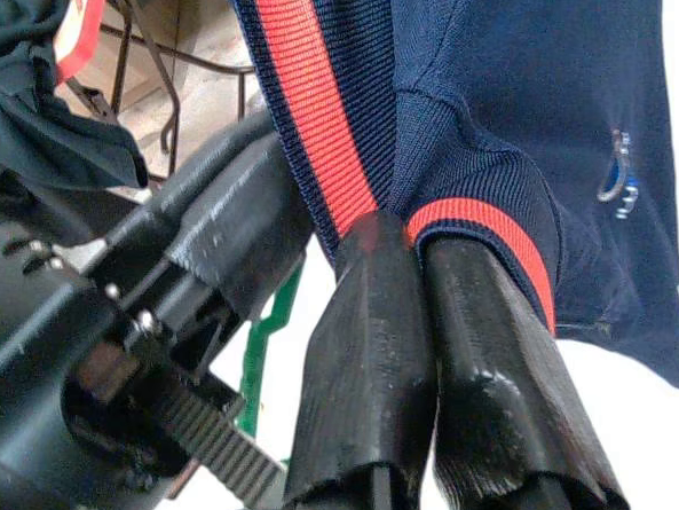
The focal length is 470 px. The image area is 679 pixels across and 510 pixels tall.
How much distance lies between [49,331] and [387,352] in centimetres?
6.2

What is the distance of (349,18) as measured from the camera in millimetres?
99

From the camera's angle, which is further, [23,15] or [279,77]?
[23,15]

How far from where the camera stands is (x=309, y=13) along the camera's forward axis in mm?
94

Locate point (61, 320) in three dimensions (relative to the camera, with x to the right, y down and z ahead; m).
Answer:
(-0.050, 0.012, 0.083)

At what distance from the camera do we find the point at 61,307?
84 mm

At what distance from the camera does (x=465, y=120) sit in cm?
10.5

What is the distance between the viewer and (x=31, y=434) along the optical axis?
0.248ft

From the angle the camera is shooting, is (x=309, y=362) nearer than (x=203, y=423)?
Yes

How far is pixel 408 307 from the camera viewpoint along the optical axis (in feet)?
0.199

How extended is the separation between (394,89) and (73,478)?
3.89 inches

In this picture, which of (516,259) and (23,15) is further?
(23,15)

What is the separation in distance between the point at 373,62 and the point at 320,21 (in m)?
0.015

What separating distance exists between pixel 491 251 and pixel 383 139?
0.131 feet

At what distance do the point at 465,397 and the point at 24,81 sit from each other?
0.607 metres

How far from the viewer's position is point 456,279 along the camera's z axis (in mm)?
65

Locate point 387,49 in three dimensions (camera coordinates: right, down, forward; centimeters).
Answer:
(1.1, -4.7, 10.3)

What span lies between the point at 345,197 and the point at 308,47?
3.2 centimetres

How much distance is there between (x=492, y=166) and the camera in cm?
9.9

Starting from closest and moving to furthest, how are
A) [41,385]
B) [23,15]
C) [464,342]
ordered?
[464,342], [41,385], [23,15]

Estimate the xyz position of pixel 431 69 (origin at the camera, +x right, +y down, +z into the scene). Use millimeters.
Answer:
(21, -43, 105)

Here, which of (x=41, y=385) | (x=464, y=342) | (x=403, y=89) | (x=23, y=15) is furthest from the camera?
(x=23, y=15)

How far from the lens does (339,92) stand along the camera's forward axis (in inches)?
3.85
